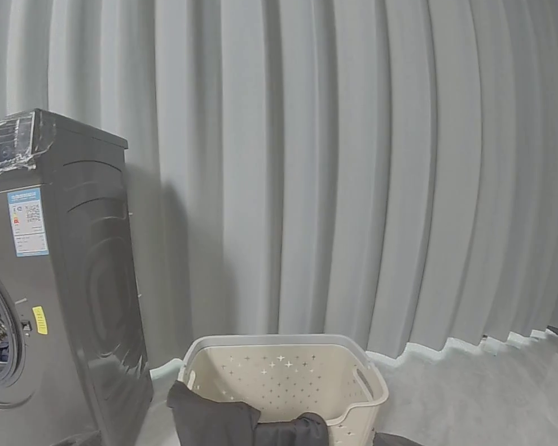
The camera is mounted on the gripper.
Operator: The basket at pixel (286,381) is less than 50 inches from camera, true?
Robot: Yes.
Operator: Estimate the distance from the camera to point (74,268). No need to be exact.
Robot: 18 inches.
Operator: depth check: point (466,431) vs point (8,414), which is farther
Robot: Point (466,431).
Operator: Work out how far the basket at pixel (286,381) is from point (466,431). No need to be exact.
Robot: 26 inches.
Operator: What's the camera's distance to point (372,103)? No need to be exact.
Robot: 38 inches.
Operator: Kindly provide the distance between point (372,103) and point (217,50). No need to be exact.
Robot: 21 inches.
Operator: Camera-to-point (276,189) range? No need to be exact.
Robot: 39 inches.
